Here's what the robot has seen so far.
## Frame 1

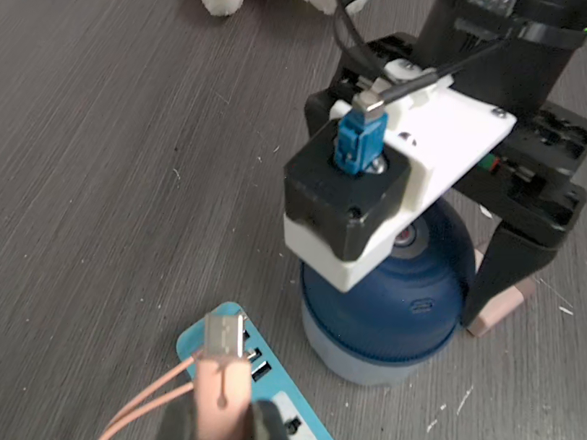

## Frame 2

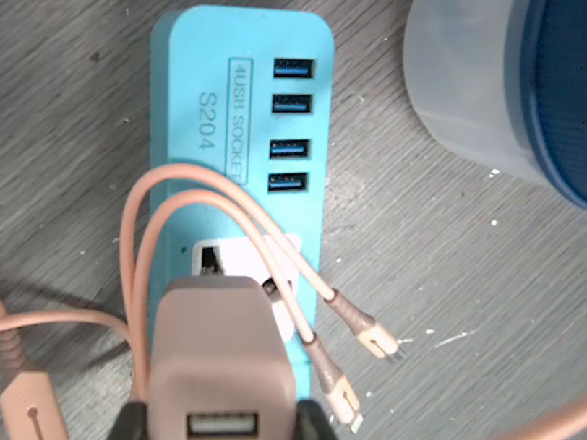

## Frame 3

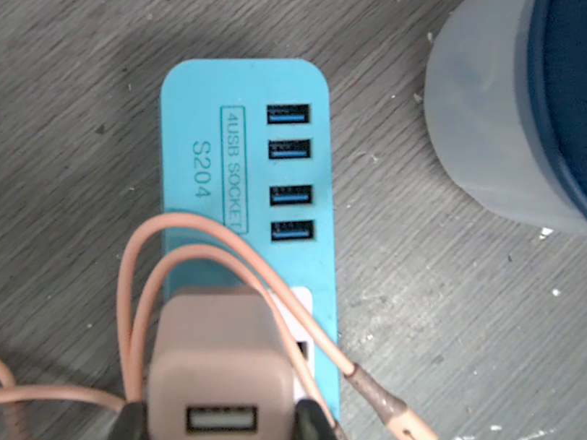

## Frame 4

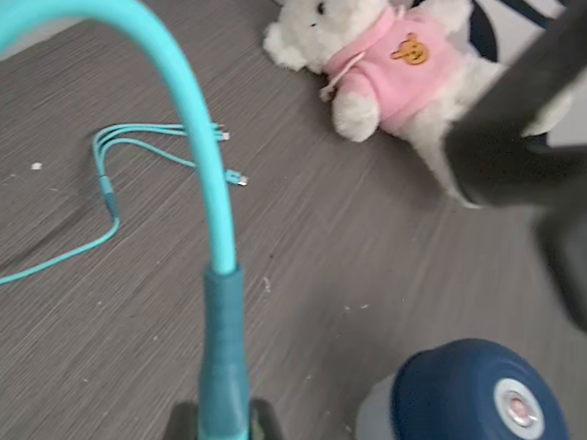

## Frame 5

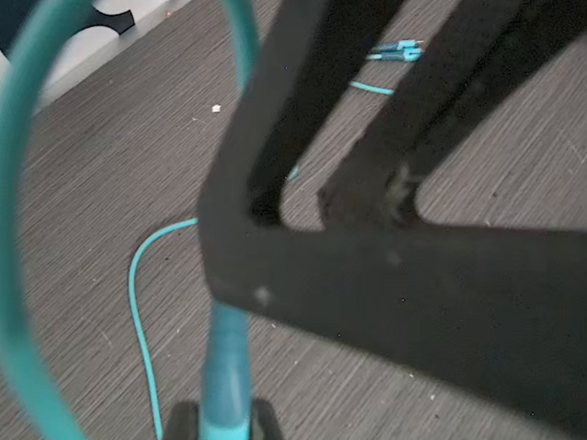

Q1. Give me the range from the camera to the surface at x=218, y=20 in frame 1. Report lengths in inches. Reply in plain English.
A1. About 20.2 in from the camera.

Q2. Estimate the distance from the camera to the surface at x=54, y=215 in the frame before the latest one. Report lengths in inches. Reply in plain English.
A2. The depth is 14.2 in.

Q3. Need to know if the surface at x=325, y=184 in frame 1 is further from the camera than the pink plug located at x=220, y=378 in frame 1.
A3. Yes.

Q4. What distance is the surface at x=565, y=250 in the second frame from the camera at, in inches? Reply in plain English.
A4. Close to 9.7 in.

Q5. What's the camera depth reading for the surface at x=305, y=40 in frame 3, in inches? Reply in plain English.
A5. 6.4 in.

